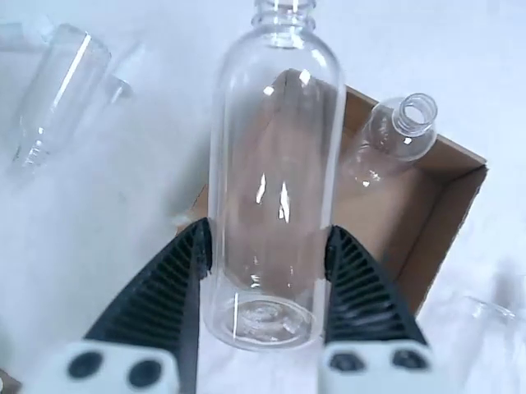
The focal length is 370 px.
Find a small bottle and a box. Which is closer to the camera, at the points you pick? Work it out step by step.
Small bottle: pixel (397, 135), depth ≈ 20.3 cm
Box: pixel (408, 222), depth ≈ 29.5 cm
Comparison: 20.3 < 29.5
Closer to the camera: small bottle
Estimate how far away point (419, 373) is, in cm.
7.2
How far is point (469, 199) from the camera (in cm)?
24.9
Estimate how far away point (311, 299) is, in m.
0.131
